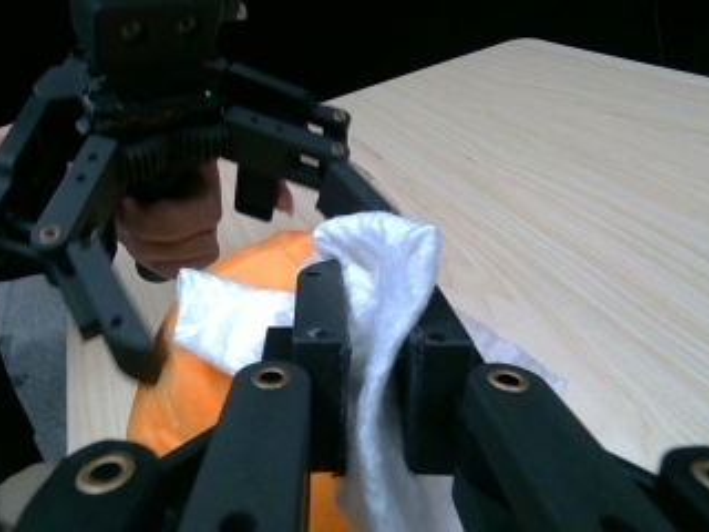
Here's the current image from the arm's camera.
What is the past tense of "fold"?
Folded
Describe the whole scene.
A black gripper in the foreground holds a piece of white, soft material above a pale wood-grain table. Behind it, a hand holds a second black gripper. An orange object lies beneath the white material.
depth of the point at (x=89, y=211)
14.6 cm.
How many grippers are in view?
There are two grippers in view.
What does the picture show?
It shows two black grippers at a light wooden table, with white material and an orange object between them.
Would you say the point at (x=185, y=400) is behind the point at (x=546, y=275), depth-wise, from the camera's view?
No.
Compute the depth of the wipe at (x=386, y=256) in camera coordinates.
9.3 cm.
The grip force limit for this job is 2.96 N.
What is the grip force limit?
The grip force limit is 2.96 N.
What distance separates the point at (x=703, y=437) from the camera?
21.4 cm.
